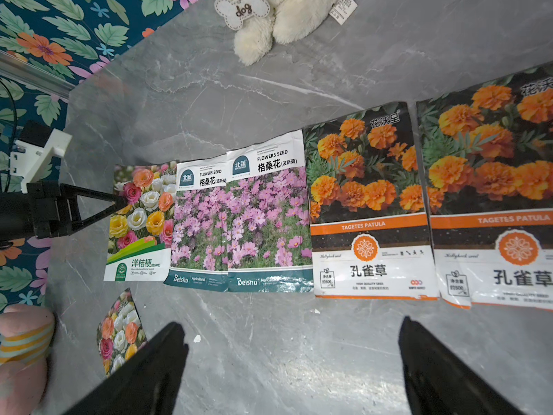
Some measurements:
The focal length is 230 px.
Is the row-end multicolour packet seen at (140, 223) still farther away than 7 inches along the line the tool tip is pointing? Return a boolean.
true
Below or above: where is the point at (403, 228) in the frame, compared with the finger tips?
above
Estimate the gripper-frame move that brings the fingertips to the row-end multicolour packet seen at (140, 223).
left: 24.8 centimetres / down: 11.7 centimetres / forward: 27.3 centimetres
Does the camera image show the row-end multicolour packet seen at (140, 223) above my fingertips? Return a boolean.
true
